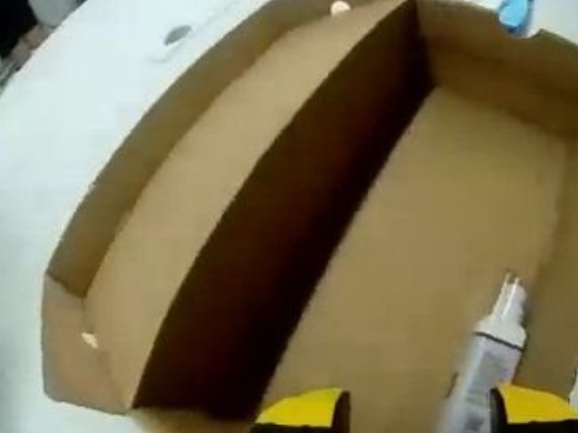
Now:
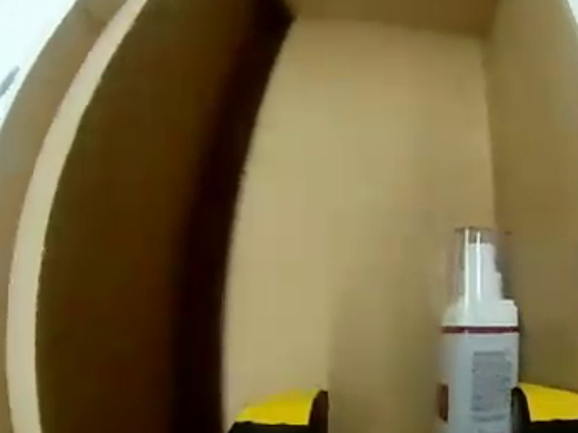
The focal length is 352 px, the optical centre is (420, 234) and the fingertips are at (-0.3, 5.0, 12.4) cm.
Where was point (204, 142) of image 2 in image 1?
[348, 160]
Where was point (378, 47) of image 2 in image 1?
[492, 128]
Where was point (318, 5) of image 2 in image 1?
[457, 80]
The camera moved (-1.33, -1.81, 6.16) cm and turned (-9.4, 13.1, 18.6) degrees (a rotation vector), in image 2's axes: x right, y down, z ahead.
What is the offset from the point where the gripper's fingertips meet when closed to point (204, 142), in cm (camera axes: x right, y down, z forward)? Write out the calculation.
In image 1: (348, 160)
Lens distortion: too large to triangulate
Depth by eye: about 13.6 cm
Right of the camera: about -10.0 cm
Down from the camera: about -4.3 cm
Offset = (right, down, depth) - fingertips = (-10.0, -4.3, 13.6) - (-0.3, 5.0, 12.4) = (-9.7, -9.3, 1.2) cm
Would the fingertips close on that exact spot? no
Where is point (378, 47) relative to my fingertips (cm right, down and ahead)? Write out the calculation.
In image 1: (492, 128)
Lens distortion: too large to triangulate
Depth by eye: about 18.6 cm
Right of the camera: about -2.5 cm
Down from the camera: about -11.1 cm
Offset = (right, down, depth) - fingertips = (-2.5, -11.1, 18.6) - (-0.3, 5.0, 12.4) = (-2.2, -16.1, 6.2) cm
Would the fingertips close on that exact spot? no
